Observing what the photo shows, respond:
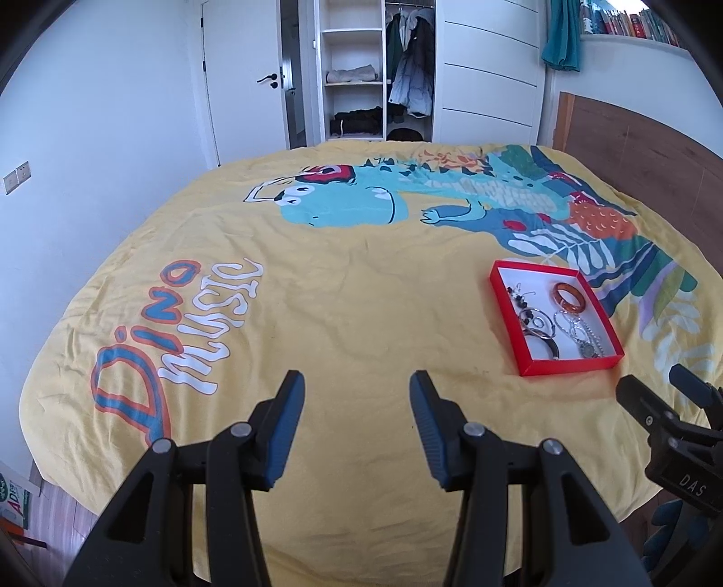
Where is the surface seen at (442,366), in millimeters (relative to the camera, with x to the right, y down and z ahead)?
(106, 77, 330)

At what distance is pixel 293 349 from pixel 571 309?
46.9 cm

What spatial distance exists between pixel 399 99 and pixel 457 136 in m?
0.42

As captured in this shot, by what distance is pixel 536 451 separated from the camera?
6.6cm

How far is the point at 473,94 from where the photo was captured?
1182 mm

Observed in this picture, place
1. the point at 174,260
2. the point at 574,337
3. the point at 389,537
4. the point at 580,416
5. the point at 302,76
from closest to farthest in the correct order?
the point at 389,537 < the point at 580,416 < the point at 574,337 < the point at 174,260 < the point at 302,76

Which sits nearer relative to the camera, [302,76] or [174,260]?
[174,260]

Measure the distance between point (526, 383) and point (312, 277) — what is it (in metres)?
0.37

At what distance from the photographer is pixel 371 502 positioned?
0.696ft

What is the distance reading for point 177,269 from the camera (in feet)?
1.61

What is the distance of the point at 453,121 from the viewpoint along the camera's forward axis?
1.32m

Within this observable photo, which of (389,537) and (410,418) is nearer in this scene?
(389,537)

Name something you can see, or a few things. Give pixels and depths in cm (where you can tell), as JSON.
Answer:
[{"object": "shallow red box", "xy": [570, 365], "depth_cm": 29.0}, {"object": "amber bangle", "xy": [570, 296]}, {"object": "yellow dinosaur-print bedspread", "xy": [353, 289], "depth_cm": 44.5}, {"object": "white door", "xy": [235, 81], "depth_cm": 141.2}]

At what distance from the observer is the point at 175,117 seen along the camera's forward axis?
56.01 inches

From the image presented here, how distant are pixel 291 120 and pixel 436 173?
136.7cm

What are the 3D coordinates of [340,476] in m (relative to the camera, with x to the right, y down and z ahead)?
(-0.017, 0.167, 0.232)

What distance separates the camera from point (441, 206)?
647 mm

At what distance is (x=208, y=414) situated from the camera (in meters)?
0.28
